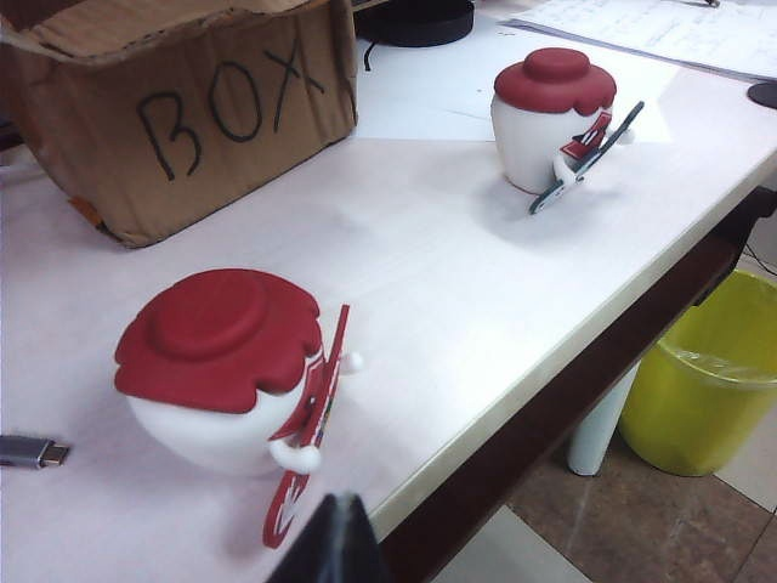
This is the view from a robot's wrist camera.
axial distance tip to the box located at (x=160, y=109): 23.3 centimeters
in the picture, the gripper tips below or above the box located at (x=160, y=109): Below
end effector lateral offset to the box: 11.7 centimeters to the left
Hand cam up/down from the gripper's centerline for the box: Up
